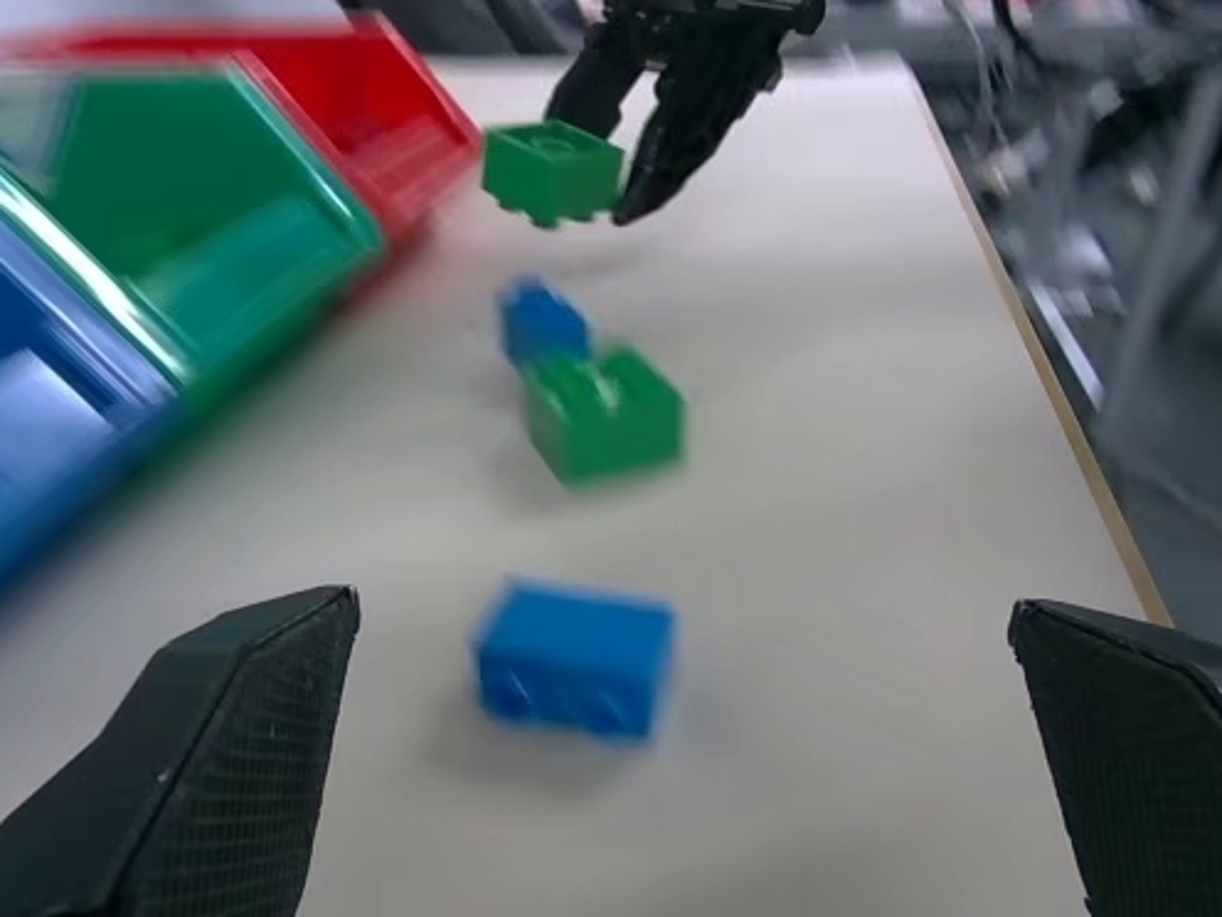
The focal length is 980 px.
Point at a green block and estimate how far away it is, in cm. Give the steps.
Position in the image: (555, 173)
Opposite edges: (484, 175), (622, 175)
Apparent size = 622 - 484 = 138 px
Actual size: about 4.9 cm
Distance from the camera = focal length * actual size / apparent size = 980 * 4.9 / 138 = 34.8 cm
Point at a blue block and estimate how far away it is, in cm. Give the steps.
Position in the image: (565, 659)
Opposite edges: (476, 644), (668, 676)
Apparent size = sqrt((668 - 476)^2 + (676 - 644)^2) = 195 px
Actual size: about 3.3 cm
Distance from the camera = focal length * actual size / apparent size = 980 * 3.3 / 195 = 16.6 cm
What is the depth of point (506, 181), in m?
0.34
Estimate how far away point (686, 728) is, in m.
0.17
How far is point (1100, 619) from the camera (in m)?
0.09
